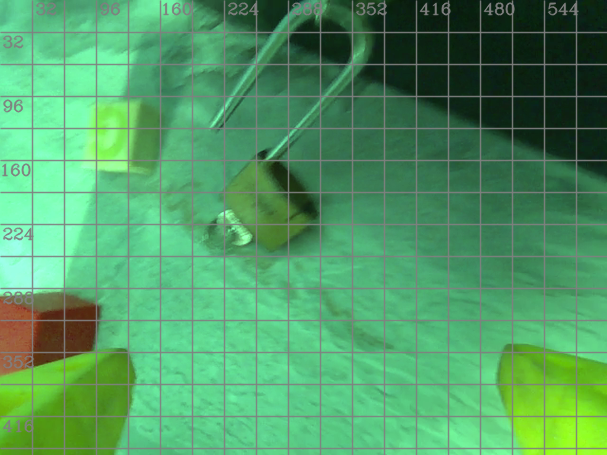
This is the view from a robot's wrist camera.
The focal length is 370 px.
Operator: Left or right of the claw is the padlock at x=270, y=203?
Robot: left
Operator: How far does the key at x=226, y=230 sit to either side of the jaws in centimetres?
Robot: 4 cm left
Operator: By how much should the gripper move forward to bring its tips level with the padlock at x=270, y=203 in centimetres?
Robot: 5 cm
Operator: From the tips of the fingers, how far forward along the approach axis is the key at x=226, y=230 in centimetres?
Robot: 7 cm
